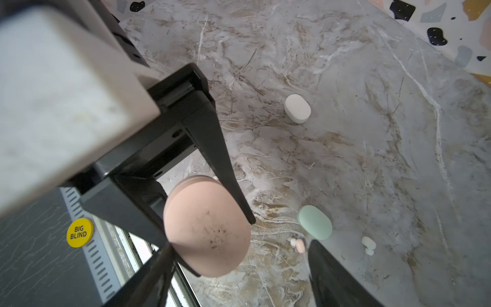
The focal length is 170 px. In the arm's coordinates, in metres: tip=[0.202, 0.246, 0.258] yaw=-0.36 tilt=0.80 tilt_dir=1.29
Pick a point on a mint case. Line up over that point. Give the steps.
Mint case: at (315, 222)
Spot straight below the gripper: (241, 247)
Error right in the image ≈ 0.111 m
Error up in the image ≈ 0.004 m
Image right, in the arm's axes = (cos(yaw), sin(yaw)) = (cos(-0.36), sin(-0.36)) = (0.936, -0.352)
Image up, in the arm's axes = (-sin(yaw), cos(yaw)) = (0.352, 0.936)
Move = error right × image right + error up × image up = 0.111 × (0.936, -0.352) + 0.004 × (0.352, 0.936) = (0.105, -0.035) m
Goal = tip + move = (0.202, 0.246) + (0.105, -0.035) = (0.307, 0.211) m
Length of the move = √(0.105² + (-0.035)²) = 0.111 m
Lined up already (within 0.02 m)? 0.111 ≥ 0.02, so no
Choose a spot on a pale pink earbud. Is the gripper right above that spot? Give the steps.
Pale pink earbud: at (300, 245)
Spot straight below the gripper: (241, 247)
Error right in the image ≈ 0.085 m
Error up in the image ≈ -0.032 m
Image right, in the arm's axes = (cos(yaw), sin(yaw)) = (cos(-0.36), sin(-0.36)) = (0.936, -0.352)
Image up, in the arm's axes = (-sin(yaw), cos(yaw)) = (0.352, 0.936)
Move = error right × image right + error up × image up = 0.085 × (0.936, -0.352) + (-0.032) × (0.352, 0.936) = (0.068, -0.060) m
Goal = tip + move = (0.202, 0.246) + (0.068, -0.060) = (0.270, 0.186) m
Length of the move = √(0.068² + (-0.060)²) = 0.091 m
Lined up (within 0.02 m)? 0.091 ≥ 0.02, so no
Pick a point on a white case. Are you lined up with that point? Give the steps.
White case: at (297, 108)
Spot straight below the gripper: (241, 247)
Error right in the image ≈ 0.102 m
Error up in the image ≈ 0.212 m
Image right, in the arm's axes = (cos(yaw), sin(yaw)) = (cos(-0.36), sin(-0.36)) = (0.936, -0.352)
Image up, in the arm's axes = (-sin(yaw), cos(yaw)) = (0.352, 0.936)
Move = error right × image right + error up × image up = 0.102 × (0.936, -0.352) + 0.212 × (0.352, 0.936) = (0.170, 0.163) m
Goal = tip + move = (0.202, 0.246) + (0.170, 0.163) = (0.372, 0.409) m
Length of the move = √(0.170² + 0.163²) = 0.236 m
Lined up (within 0.02 m)? 0.236 ≥ 0.02, so no
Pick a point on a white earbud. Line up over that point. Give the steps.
White earbud: at (368, 243)
Spot straight below the gripper: (241, 247)
Error right in the image ≈ 0.200 m
Error up in the image ≈ -0.029 m (measured parallel to the ground, though from here the point appears above the landing spot)
Image right, in the arm's axes = (cos(yaw), sin(yaw)) = (cos(-0.36), sin(-0.36)) = (0.936, -0.352)
Image up, in the arm's axes = (-sin(yaw), cos(yaw)) = (0.352, 0.936)
Move = error right × image right + error up × image up = 0.200 × (0.936, -0.352) + (-0.029) × (0.352, 0.936) = (0.177, -0.098) m
Goal = tip + move = (0.202, 0.246) + (0.177, -0.098) = (0.379, 0.148) m
Length of the move = √(0.177² + (-0.098)²) = 0.202 m
Lined up already (within 0.02 m)? 0.202 ≥ 0.02, so no
